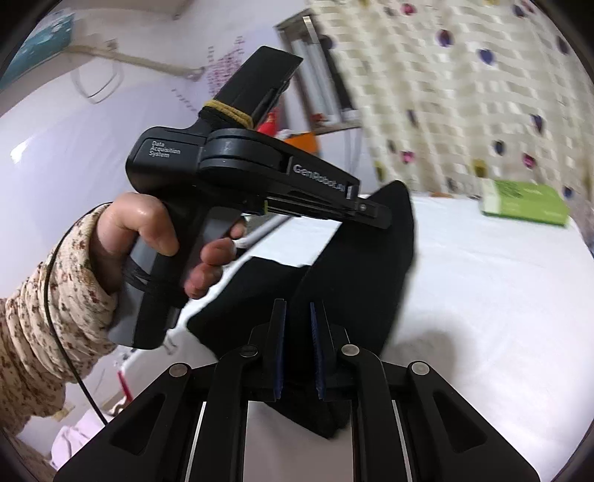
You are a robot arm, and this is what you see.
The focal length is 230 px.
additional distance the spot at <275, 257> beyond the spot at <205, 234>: 298 mm
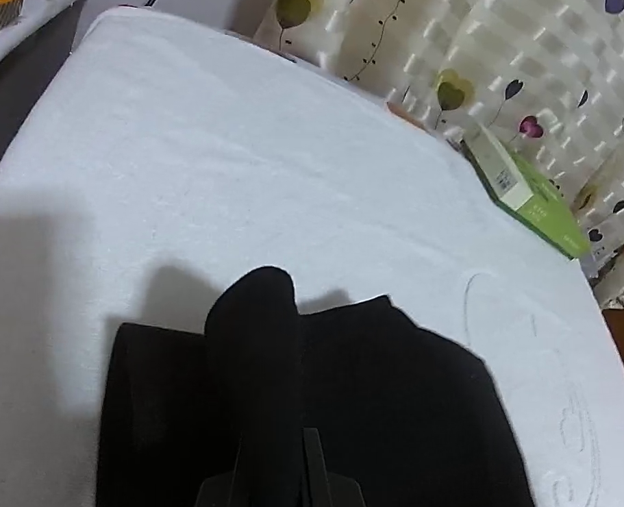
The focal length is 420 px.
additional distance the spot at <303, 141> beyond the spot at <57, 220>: 154 mm
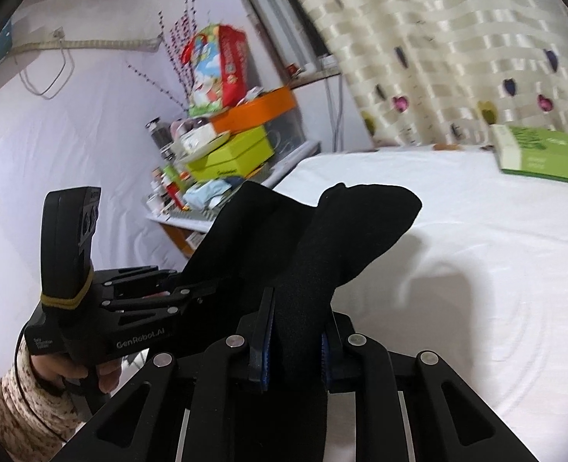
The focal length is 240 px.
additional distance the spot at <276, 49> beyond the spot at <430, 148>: 240 mm
